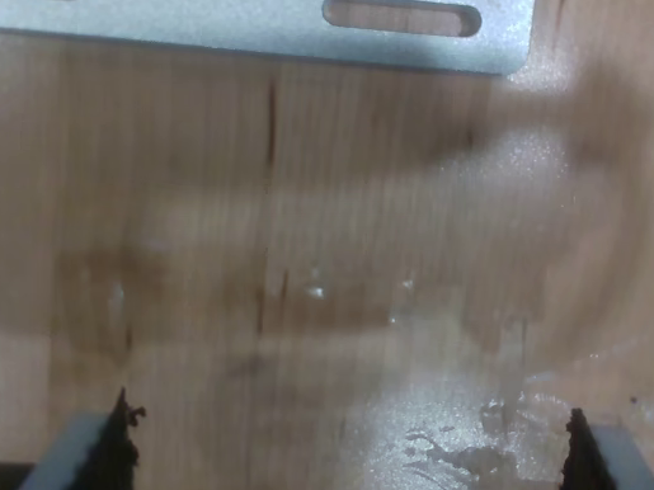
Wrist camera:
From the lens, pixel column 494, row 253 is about 170 mm away.
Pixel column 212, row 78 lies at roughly 160 mm from the camera.
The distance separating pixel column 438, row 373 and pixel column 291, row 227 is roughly 47 mm.
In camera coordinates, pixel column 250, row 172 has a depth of 165 mm.
